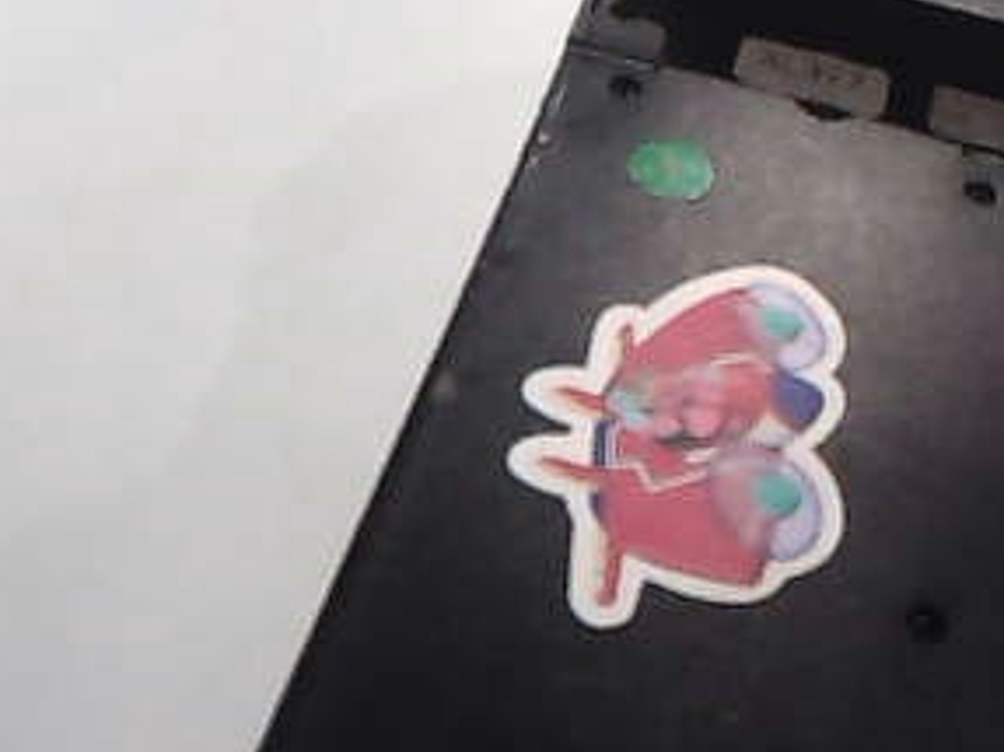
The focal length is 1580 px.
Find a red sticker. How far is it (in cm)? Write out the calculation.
Pixel: (690, 438)
Endpoints: (517, 475), (837, 419)
Size in pixels = √((837 - 517)² + (475 - 419)²) = 325 px
Real size ≈ 3.4 cm
Depth = focal length × real size / size in pixels = 1580 × 3.4 / 325 = 16.5 cm
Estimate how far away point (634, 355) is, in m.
0.166
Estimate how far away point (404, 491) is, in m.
0.150
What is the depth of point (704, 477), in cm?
15.7
